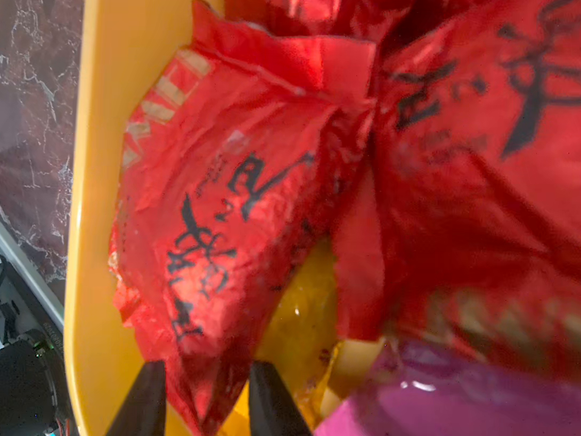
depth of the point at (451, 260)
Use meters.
0.070m
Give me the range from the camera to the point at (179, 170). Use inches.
3.3in
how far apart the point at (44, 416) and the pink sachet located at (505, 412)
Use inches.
10.7in
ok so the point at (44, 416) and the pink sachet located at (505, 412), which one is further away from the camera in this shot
the point at (44, 416)
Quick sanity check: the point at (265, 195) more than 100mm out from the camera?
no
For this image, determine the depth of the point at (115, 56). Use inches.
3.4in
